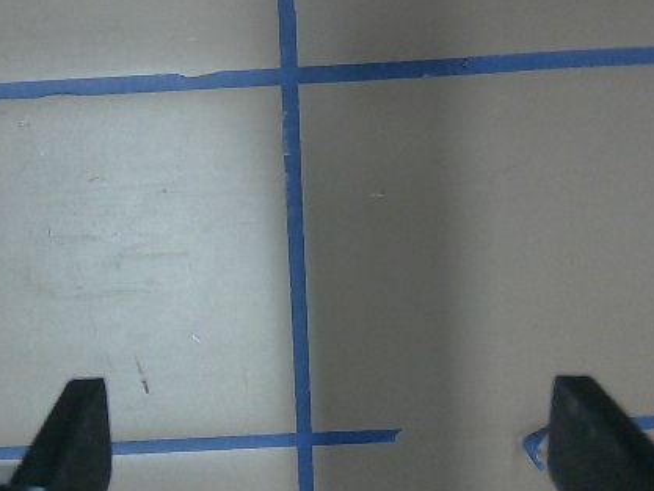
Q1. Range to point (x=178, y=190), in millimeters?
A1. 433 mm

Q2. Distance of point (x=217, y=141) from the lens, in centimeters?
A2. 42.6 cm

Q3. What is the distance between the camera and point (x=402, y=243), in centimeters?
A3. 45.3 cm

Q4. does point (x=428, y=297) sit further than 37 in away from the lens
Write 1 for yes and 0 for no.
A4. 0

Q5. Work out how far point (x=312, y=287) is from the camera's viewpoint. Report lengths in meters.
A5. 0.458 m

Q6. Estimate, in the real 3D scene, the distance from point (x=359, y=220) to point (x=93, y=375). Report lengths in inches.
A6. 7.8 in

